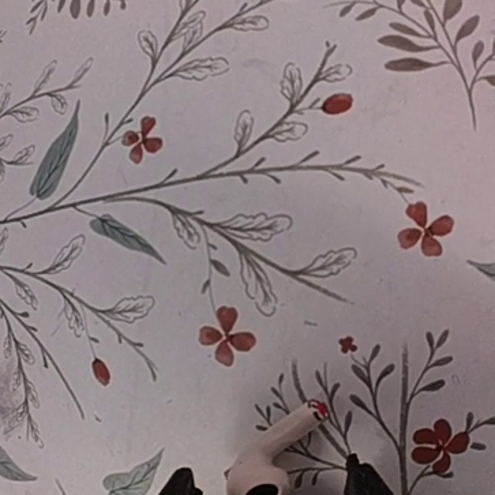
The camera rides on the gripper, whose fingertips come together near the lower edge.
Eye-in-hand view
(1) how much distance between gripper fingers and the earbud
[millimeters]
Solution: It measures 5 millimetres.
